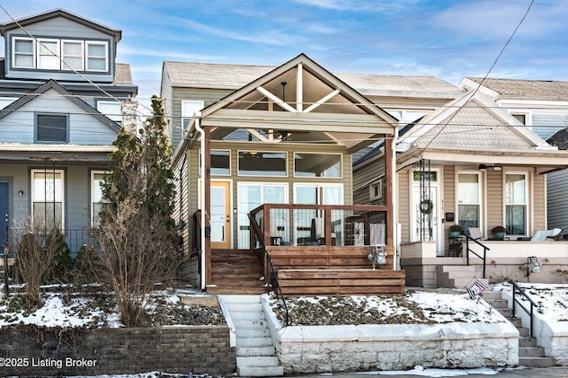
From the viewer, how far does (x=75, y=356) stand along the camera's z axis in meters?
13.1

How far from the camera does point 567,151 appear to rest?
20.9 meters

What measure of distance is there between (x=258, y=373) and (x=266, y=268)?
3.91m

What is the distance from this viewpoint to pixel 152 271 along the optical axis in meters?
14.8

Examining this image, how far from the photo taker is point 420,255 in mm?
19209

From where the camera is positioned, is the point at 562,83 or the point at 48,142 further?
the point at 562,83

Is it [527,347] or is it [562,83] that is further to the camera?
[562,83]

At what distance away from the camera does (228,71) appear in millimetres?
26261

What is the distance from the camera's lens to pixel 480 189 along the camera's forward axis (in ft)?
71.1

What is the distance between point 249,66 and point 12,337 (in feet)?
53.5

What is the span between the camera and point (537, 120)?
26.8m

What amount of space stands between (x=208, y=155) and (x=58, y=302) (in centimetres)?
466

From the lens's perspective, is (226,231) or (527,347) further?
(226,231)

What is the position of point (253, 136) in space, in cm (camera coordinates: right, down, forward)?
(-86, -151, 2069)

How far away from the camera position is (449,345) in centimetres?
1408

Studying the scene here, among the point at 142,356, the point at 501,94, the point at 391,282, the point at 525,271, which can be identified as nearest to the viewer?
the point at 142,356

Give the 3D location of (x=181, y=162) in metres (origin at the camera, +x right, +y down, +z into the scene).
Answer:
(-3.05, -0.78, 21.71)

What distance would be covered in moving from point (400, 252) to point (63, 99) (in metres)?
11.2

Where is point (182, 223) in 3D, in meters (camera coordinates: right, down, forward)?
(-2.94, 0.99, 21.17)

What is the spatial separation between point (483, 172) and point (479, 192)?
61 cm

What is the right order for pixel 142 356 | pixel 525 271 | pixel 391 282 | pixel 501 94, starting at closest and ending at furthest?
1. pixel 142 356
2. pixel 391 282
3. pixel 525 271
4. pixel 501 94

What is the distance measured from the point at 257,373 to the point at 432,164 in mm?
10289

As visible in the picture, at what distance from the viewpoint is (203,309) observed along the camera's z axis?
48.5 feet
